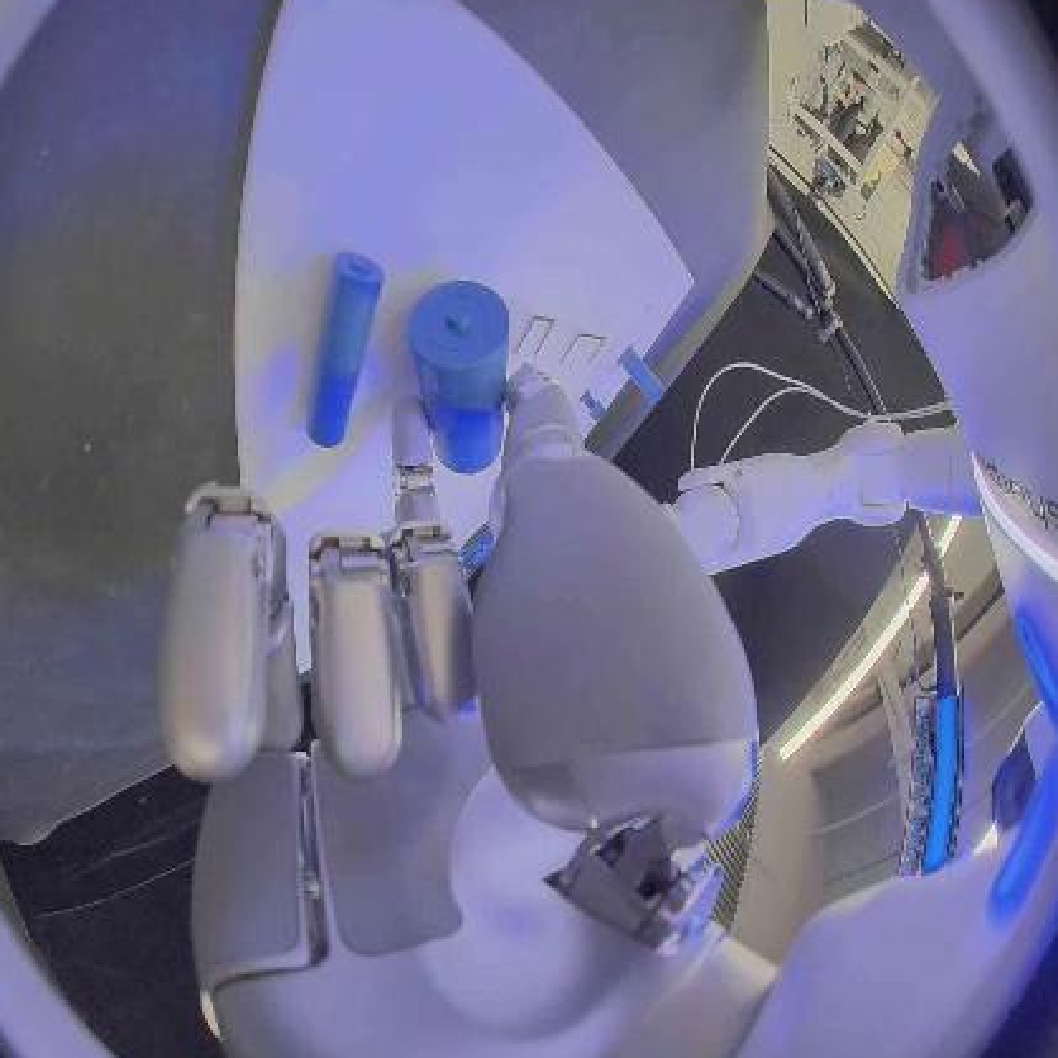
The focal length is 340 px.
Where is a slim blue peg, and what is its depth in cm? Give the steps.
Pixel: (342, 345)
Edges: (327, 447), (360, 258)
Size in pixels = √((360 − 327)² + (447 − 258)²) = 192 px
Actual size ≈ 5.0 cm
Distance from the camera = focal length × actual size / size in pixels = 340 × 5.0 / 192 = 8.9 cm
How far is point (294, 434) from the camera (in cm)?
11.1
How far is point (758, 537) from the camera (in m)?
0.35
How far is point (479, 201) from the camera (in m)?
0.10
